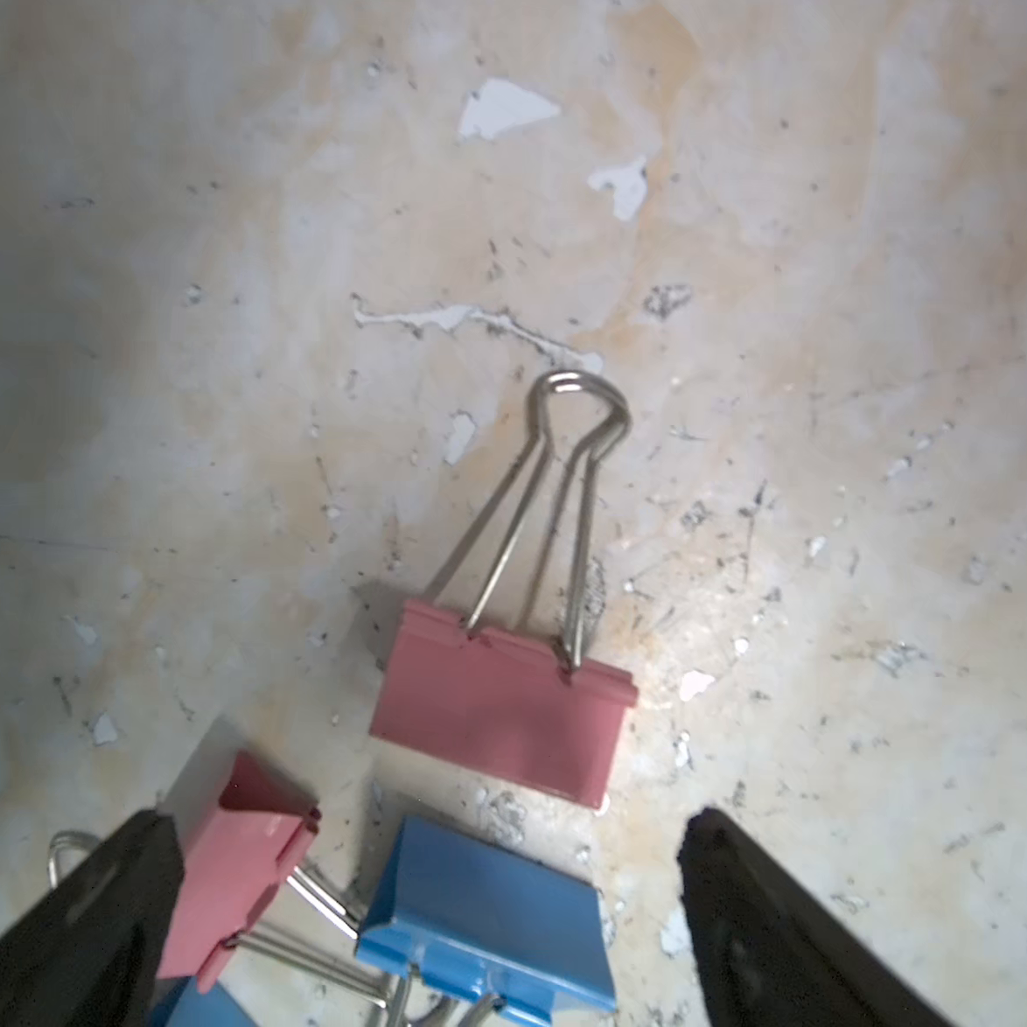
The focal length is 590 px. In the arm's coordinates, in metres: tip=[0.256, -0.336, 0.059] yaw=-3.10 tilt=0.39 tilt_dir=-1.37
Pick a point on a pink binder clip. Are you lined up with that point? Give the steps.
Pink binder clip: at (498, 704)
Going straight down, the gripper lands at: (449, 749)
Offset right in the picture ≈ 0.009 m
Offset up in the picture ≈ 0.010 m
Picture right, in the arm's axes = (cos(yaw), sin(yaw)) = (cos(-3.10), sin(-3.10)) = (-0.999, -0.042)
Picture up, in the arm's axes = (-sin(yaw), cos(yaw)) = (0.042, -0.999)
Move = offset right × picture right + offset up × picture up = 0.009 × (-0.999, -0.042) + 0.010 × (0.042, -0.999) = (-0.009, -0.010) m
New position = tip + move = (0.256, -0.336) + (-0.009, -0.010) = (0.247, -0.346) m
Distance to move = √((-0.009)² + (-0.010)²) = 0.013 m
Lined up (within 0.02 m)? 0.013 < 0.02, so yes
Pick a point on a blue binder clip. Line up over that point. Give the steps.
Blue binder clip: at (475, 919)
Going straight down, the gripper lands at: (449, 749)
Offset right in the picture ≈ 0.005 m
Offset up in the picture ≈ -0.036 m
Picture right, in the arm's axes = (cos(yaw), sin(yaw)) = (cos(-3.10), sin(-3.10)) = (-0.999, -0.042)
Picture up, in the arm's axes = (-sin(yaw), cos(yaw)) = (0.042, -0.999)
Move = offset right × picture right + offset up × picture up = 0.005 × (-0.999, -0.042) + (-0.036) × (0.042, -0.999) = (-0.007, 0.036) m
New position = tip + move = (0.256, -0.336) + (-0.007, 0.036) = (0.249, -0.300) m
Distance to move = √((-0.007)² + 0.036²) = 0.037 m
Lined up to begin with (within 0.02 m)? 0.037 ≥ 0.02, so no
